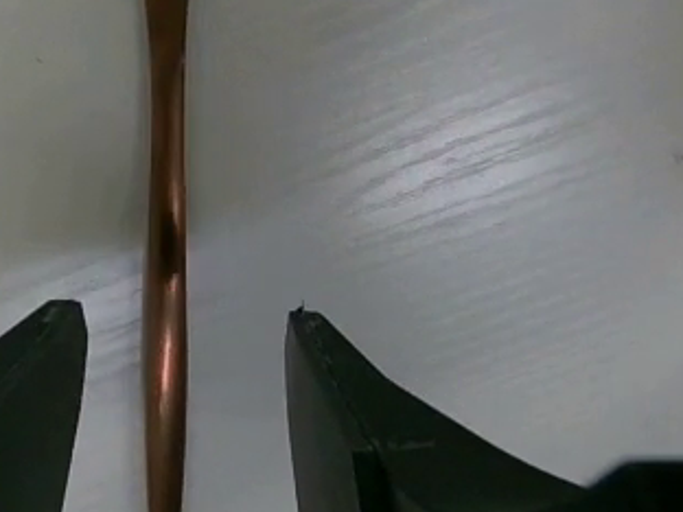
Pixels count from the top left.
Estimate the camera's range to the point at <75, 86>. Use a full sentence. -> The z-distance from the camera to the point at <75, 86> is 15.3 centimetres.
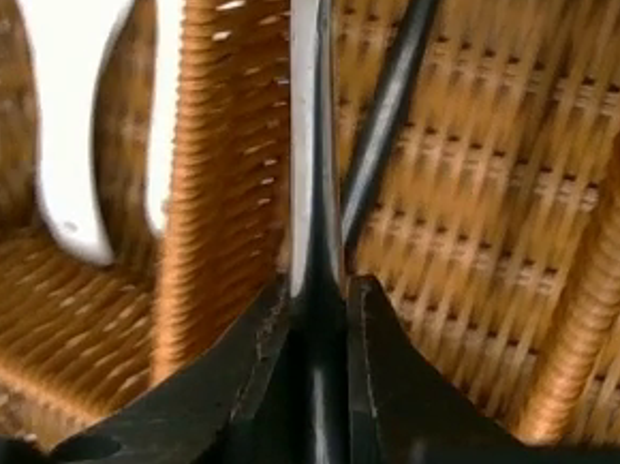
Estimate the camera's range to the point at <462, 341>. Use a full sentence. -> The z-distance from the camera to the point at <462, 341> is 22.4 centimetres.
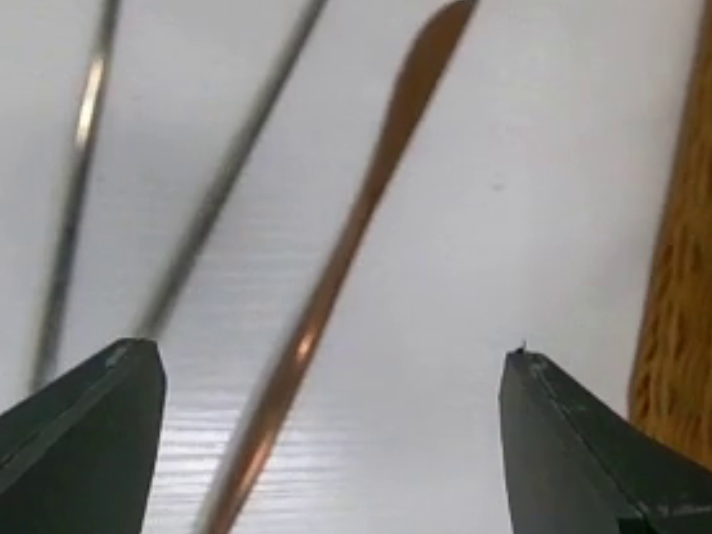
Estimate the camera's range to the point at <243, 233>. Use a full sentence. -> The z-distance from the camera to the point at <243, 233> is 30.7 centimetres.
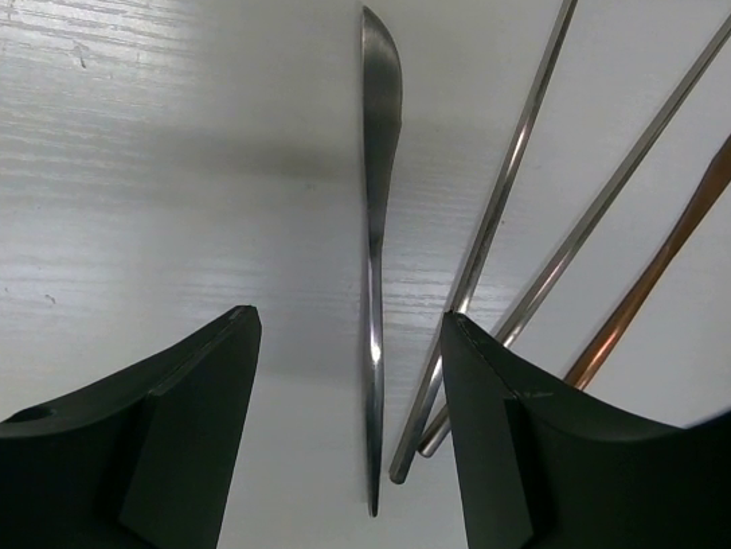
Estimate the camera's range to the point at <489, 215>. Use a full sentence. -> The z-distance from the camera to the point at <489, 215> is 20.4 centimetres.
